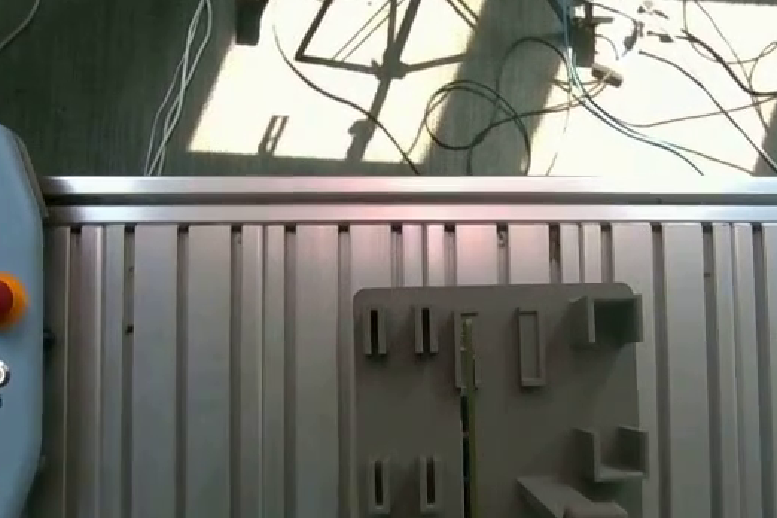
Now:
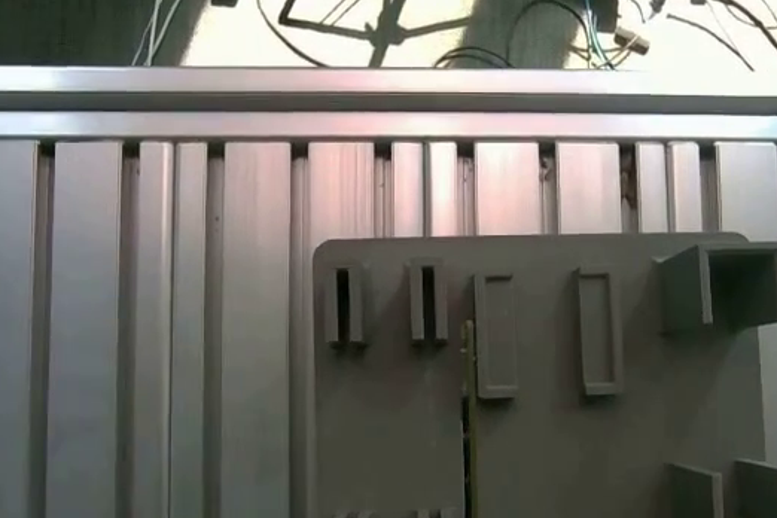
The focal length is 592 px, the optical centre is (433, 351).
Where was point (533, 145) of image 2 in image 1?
[493, 225]
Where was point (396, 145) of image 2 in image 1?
[405, 225]
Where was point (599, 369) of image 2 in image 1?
[531, 370]
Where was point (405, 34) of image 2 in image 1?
[407, 69]
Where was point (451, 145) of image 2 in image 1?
[441, 226]
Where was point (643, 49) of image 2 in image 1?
[617, 82]
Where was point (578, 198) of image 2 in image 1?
[521, 259]
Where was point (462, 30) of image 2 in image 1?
[457, 65]
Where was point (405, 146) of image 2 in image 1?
[411, 226]
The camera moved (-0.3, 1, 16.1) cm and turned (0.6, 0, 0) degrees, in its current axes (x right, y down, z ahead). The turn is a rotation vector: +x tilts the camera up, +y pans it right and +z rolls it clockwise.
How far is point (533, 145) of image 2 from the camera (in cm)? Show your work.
Same point in image 1: (493, 225)
Lens distortion: small
Corrected for the turn = (493, 225) rotated by (-0.6, 0, 0) degrees = (493, 231)
Parallax in y = 231 - 145 = 86 px
Pixels from centre = 231 - 351 = -120 px
Depth = (focal length * move down - pixels from centre * move ahead) / parallax = (592 * 1 - (-120) * 16.1) / 86 = (592 - (-1932)) / 86 = 2524 / 86 = 29.3 cm
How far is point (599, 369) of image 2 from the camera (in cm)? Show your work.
Same point in image 1: (531, 370)
Lens distortion: small
Corrected for the turn = (531, 370) rotated by (-0.6, 0, 0) degrees = (531, 376)
Parallax in x = 531 - 599 = -68 px
Pixels from centre = 531 - 433 = 98 px
Depth = (focal length * move right - pixels from centre * move ahead) / parallax = (592 * (-0.3) - 98 * 16.1) / (-68) = (-177.6 - 1577.8) / (-68) = -1755.4 / (-68) = 25.8 cm
